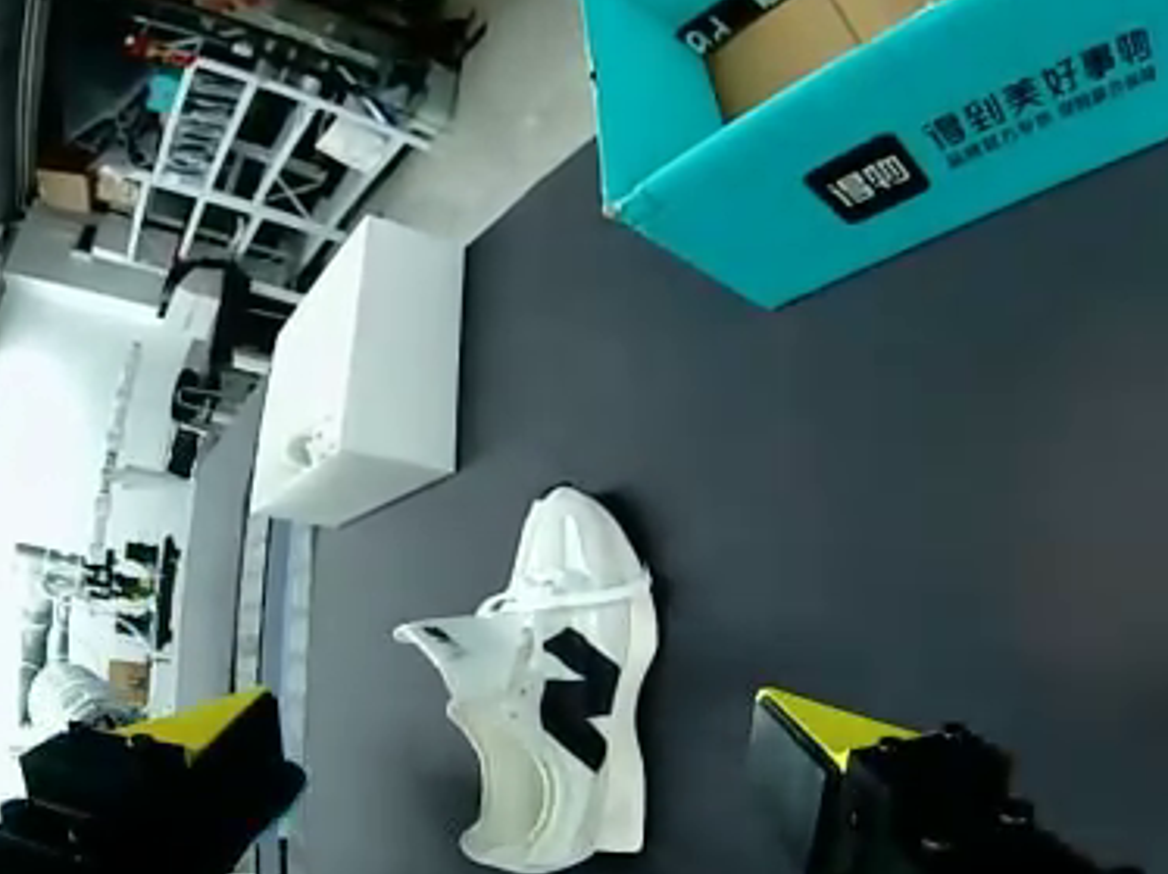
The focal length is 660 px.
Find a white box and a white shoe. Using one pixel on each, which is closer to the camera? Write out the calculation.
White box: at (357, 435), depth ≈ 66.4 cm
White shoe: at (544, 669), depth ≈ 42.4 cm
Comparison: 42.4 < 66.4
Closer: white shoe
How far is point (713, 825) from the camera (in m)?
0.37
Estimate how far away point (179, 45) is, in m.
2.46
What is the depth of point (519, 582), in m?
0.46
